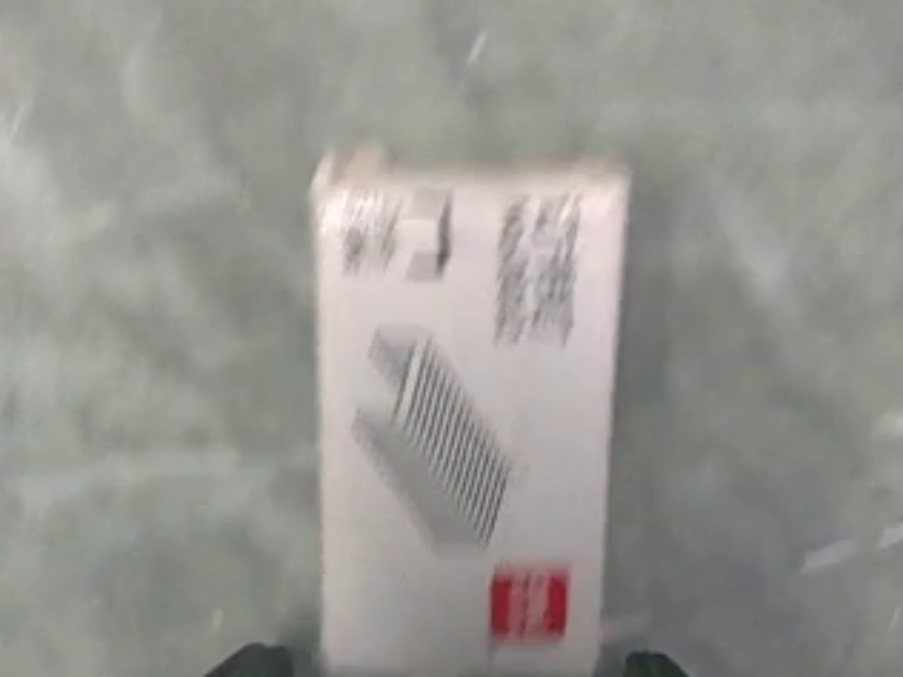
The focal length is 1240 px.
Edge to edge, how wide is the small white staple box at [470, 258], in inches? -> Approximately 1.1 inches.
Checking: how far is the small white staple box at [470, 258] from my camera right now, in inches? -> Roughly 4.7 inches.
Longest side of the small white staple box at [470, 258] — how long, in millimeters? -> 52 millimeters.
